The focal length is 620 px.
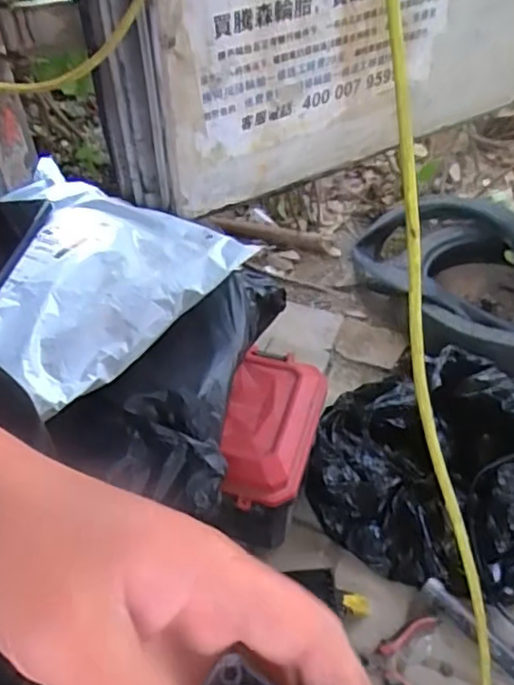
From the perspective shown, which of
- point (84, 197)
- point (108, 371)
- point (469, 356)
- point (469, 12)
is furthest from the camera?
point (469, 356)

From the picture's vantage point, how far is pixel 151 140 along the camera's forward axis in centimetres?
62.6

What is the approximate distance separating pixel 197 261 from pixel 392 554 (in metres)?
0.428

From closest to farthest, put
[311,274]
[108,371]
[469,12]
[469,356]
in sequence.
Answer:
1. [108,371]
2. [469,12]
3. [469,356]
4. [311,274]

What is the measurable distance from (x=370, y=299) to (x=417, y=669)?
0.606 metres

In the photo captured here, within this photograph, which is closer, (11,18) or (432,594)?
(11,18)

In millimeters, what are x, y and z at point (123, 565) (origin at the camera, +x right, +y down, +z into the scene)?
(-38, 64, 177)

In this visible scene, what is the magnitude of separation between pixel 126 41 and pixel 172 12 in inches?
2.29

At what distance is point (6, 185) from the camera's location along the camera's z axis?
26.88 inches

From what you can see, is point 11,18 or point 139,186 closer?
point 11,18

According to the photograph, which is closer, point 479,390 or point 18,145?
point 18,145

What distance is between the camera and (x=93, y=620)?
0.536 ft

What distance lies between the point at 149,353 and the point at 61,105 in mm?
1003

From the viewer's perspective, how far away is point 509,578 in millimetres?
715

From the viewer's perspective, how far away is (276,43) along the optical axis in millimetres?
608

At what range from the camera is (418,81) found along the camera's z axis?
74.4 cm

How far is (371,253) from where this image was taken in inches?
44.87

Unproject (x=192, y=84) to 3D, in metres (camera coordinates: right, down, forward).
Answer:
(-0.061, -0.243, 0.579)

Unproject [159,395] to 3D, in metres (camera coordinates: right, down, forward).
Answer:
(-0.087, 0.047, 0.545)

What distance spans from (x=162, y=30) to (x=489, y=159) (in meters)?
1.033

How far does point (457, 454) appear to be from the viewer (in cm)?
80.1

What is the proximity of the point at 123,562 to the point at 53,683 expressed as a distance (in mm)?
34

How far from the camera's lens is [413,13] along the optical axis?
678 mm
